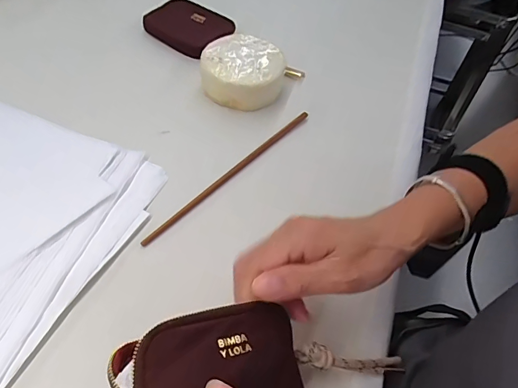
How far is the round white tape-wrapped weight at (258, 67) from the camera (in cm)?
46.9
